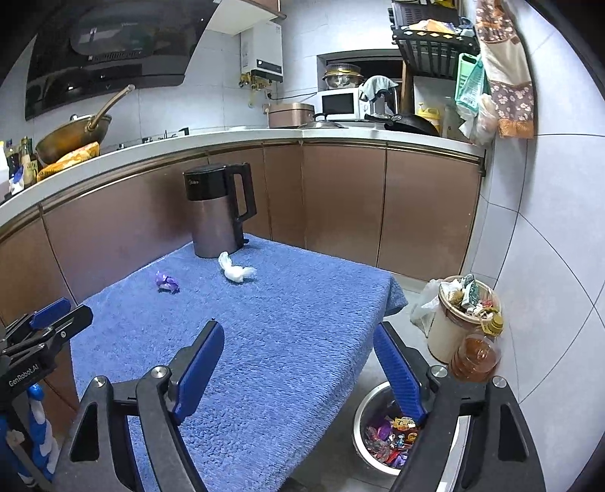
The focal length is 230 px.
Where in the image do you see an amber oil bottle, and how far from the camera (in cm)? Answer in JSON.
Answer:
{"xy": [477, 356], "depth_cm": 51.3}

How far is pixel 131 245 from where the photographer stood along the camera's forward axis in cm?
54.1

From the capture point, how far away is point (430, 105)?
40.38 inches

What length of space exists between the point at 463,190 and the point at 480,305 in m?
0.50

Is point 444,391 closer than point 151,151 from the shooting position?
Yes

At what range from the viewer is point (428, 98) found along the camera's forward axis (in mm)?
1017

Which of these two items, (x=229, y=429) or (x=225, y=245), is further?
(x=225, y=245)

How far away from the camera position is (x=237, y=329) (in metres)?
0.38

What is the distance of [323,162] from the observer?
110.3 centimetres

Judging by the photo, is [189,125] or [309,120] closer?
[189,125]

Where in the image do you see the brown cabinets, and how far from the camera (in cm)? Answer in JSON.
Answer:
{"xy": [340, 201], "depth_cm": 115.3}

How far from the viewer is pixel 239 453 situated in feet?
0.62

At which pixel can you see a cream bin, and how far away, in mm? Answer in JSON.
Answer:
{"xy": [450, 329], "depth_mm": 666}

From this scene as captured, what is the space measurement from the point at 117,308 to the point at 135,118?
986 mm

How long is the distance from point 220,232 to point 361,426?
578mm

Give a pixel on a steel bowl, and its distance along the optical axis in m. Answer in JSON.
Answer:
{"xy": [363, 413], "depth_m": 0.413}

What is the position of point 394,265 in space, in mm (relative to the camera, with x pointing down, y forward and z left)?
(13, 1146, -502)

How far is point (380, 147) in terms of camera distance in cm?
91.6

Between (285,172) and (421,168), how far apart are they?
641mm

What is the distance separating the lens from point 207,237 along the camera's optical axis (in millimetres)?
588

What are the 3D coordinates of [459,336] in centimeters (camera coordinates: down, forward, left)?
(25.4, 63.2, -55.5)
